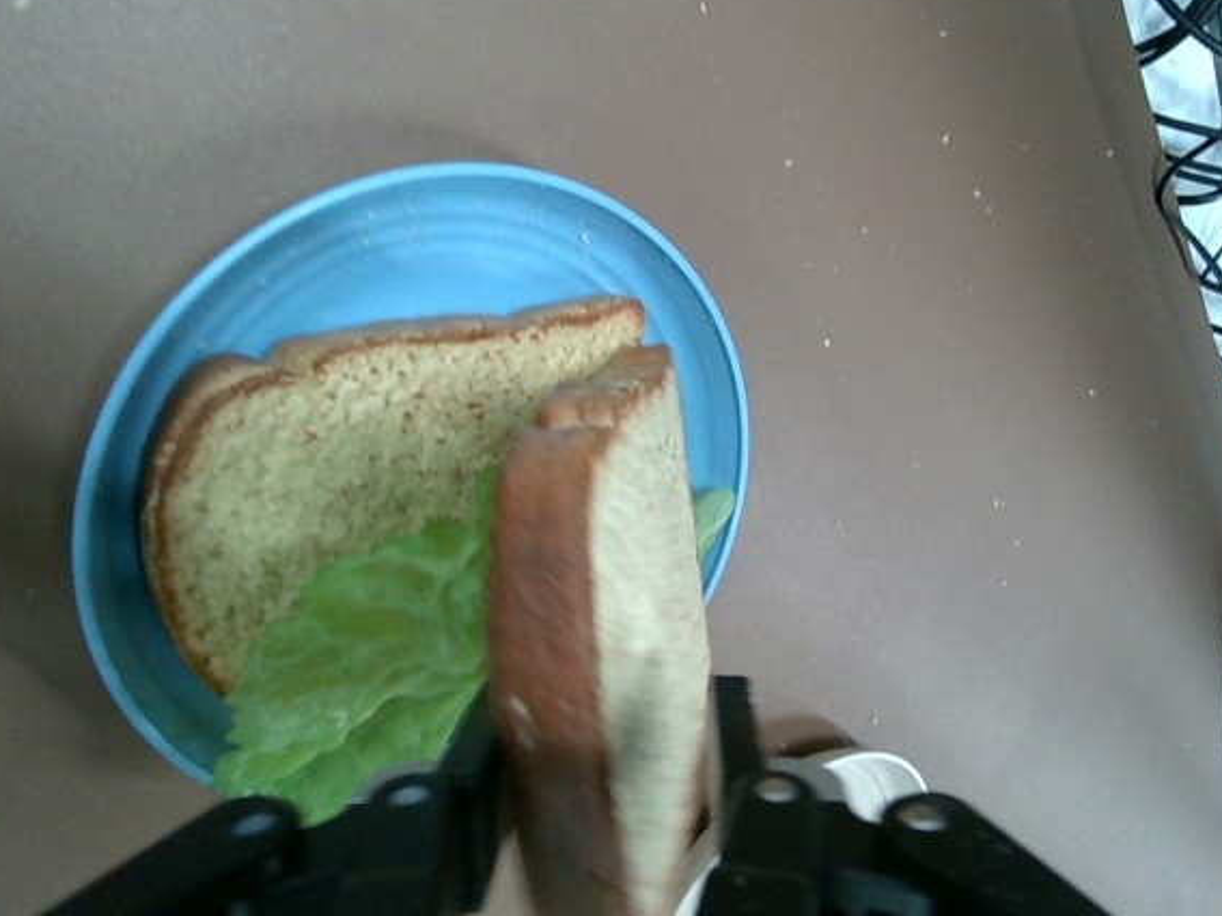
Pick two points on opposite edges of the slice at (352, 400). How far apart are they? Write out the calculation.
Actual span ≈ 6.0 cm
Opposite edges: (306, 338), (437, 514)
Apparent span = √((437 - 306)² + (514 - 338)²) = 219 px
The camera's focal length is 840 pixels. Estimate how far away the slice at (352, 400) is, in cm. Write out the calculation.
Depth = focal length · actual span / apparent span = 840 · 6.0 / 219 = 23.0 cm
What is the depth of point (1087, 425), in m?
0.50
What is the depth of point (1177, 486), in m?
0.60
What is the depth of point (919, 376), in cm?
39.0
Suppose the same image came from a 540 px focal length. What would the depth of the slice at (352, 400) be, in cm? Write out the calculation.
Depth = focal length · actual span / apparent span = 540 · 6.0 / 219 = 14.8 cm
